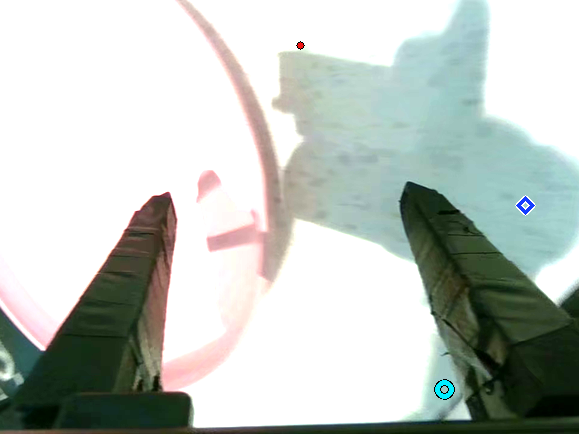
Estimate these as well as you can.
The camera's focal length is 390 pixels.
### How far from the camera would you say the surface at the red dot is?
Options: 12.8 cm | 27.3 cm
12.8 cm

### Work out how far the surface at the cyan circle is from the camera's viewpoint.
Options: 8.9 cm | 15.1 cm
15.1 cm

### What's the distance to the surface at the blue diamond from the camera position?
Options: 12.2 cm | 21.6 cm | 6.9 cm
12.2 cm

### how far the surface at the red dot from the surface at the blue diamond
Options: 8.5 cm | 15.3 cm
8.5 cm

